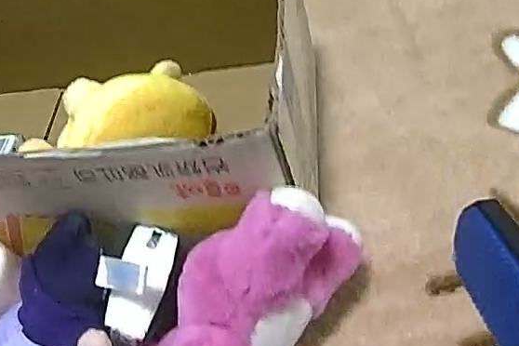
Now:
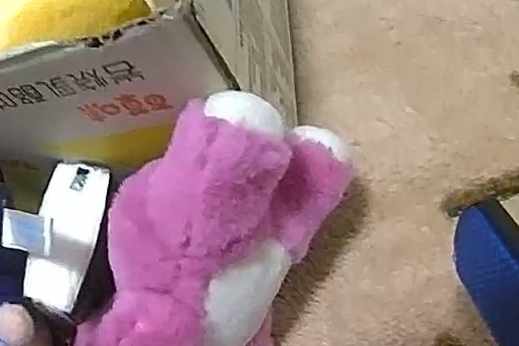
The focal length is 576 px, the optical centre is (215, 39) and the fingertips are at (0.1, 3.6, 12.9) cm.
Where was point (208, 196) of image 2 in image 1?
[268, 258]
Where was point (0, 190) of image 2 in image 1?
[96, 241]
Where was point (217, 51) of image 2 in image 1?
[285, 159]
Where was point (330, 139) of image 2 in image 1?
[350, 227]
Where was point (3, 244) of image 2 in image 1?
[96, 282]
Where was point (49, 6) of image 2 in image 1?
[138, 101]
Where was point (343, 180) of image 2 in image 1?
[356, 259]
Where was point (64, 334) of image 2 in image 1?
out of view
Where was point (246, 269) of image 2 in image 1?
[283, 316]
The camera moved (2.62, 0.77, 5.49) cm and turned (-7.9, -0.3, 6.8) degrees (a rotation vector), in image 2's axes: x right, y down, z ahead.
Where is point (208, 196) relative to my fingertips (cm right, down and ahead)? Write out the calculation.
Same point in image 1: (268, 258)
Lens distortion: large, but it has little effect on this depth
Without the rotation = (268, 258) rotated by (7.9, 0.3, -6.8) degrees = (289, 164)
Shift in x = 289 − 208 = 81 px
Pixels from centre = 289 − 215 = 74 px
Depth = (focal length × move right − pixels from centre × move ahead) ÷ shift = (576 × 2.62 − 74 × 5.49) ÷ 81 = (1509.12 − 406.26) ÷ 81 = 1102.86 ÷ 81 = 13.6 cm
Right of the camera = (x − centre x) × depth ÷ focal length = (208 − 215) × 13.6 ÷ 576 = -0.2 cm
Down from the camera = (y − centre y) × depth ÷ focal length = (196 − 39) × 13.6 ÷ 576 = 3.7 cm
From the fingertips = (right, down, depth) − fingertips = (-0.2, 3.7, 13.6) − (0.1, 3.6, 12.9) = (-0.3, 0.1, 0.7) cm
Would closing now pinch that exact spot? maybe
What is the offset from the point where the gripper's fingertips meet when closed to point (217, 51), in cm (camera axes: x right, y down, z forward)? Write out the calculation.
Same point in image 1: (285, 159)
Lens distortion: small
Without the rotation = (285, 159) rotated by (7.9, 0.3, -6.8) degrees = (296, 69)
Shift in x = 296 − 217 = 79 px
Pixels from centre = 296 − 215 = 81 px
Depth = (focal length × move right − pixels from centre × move ahead) ÷ shift = (576 × 2.62 − 81 × 5.49) ÷ 79 = (1509.12 − 444.69) ÷ 79 = 1064.43 ÷ 79 = 13.5 cm
Right of the camera = (x − centre x) × depth ÷ focal length = (217 − 215) × 13.5 ÷ 576 = 0.0 cm
Down from the camera = (y − centre y) × depth ÷ focal length = (51 − 39) × 13.5 ÷ 576 = 0.3 cm
From the fingertips = (right, down, depth) − fingertips = (0.0, 0.3, 13.5) − (0.1, 3.6, 12.9) = (-0.1, -3.3, 0.6) cm
Would closing now pinch that exact spot? no
